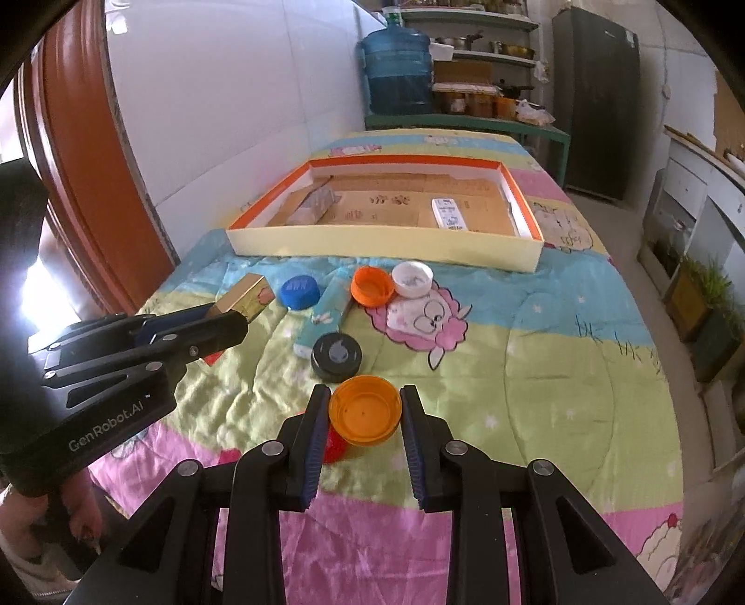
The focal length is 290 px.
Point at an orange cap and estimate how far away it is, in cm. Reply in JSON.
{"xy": [365, 417], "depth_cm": 11.2}
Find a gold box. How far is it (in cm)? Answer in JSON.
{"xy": [247, 291], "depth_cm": 15.3}
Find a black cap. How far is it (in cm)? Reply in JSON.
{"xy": [336, 356], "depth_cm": 16.3}
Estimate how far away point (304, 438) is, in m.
0.084
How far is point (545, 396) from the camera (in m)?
0.142
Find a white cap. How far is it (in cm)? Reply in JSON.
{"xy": [411, 278], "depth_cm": 22.2}
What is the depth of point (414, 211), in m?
0.296
